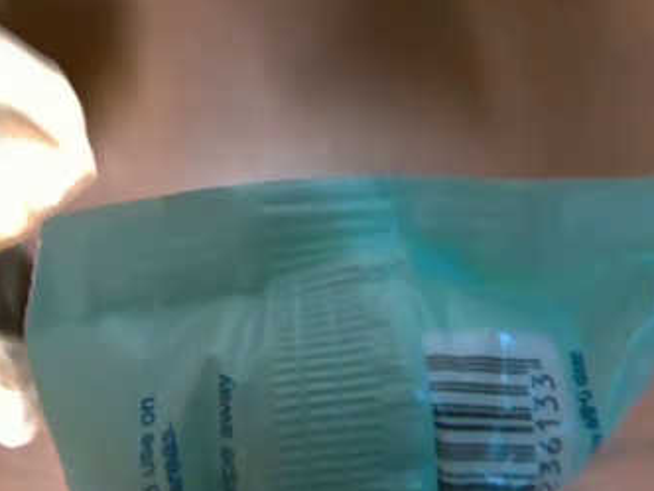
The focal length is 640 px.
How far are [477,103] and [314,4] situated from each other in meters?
0.084

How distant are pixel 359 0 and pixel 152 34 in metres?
0.093

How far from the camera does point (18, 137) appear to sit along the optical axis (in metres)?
0.249

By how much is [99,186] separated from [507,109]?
191 millimetres

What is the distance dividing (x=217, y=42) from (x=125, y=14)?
0.044 metres

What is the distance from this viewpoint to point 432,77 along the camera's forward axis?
284mm

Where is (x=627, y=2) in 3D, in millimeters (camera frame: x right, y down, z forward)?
(126, -102, 275)

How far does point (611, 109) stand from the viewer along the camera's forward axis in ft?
0.945

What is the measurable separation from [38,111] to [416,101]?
161mm

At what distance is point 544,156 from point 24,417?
0.905ft

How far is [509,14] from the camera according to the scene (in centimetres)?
27.7

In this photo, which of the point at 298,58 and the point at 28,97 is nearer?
the point at 28,97

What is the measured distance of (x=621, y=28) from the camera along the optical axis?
0.913 feet

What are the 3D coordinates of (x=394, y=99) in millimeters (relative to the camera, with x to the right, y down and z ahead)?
(30, -65, 287)

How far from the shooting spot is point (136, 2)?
0.275 metres

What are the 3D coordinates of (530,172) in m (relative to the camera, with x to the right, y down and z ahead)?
(0.091, -0.033, 0.296)

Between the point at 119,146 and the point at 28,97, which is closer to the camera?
the point at 28,97

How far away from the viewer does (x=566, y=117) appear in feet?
0.948

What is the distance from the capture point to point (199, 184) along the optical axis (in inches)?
11.70

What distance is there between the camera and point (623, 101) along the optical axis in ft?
0.942
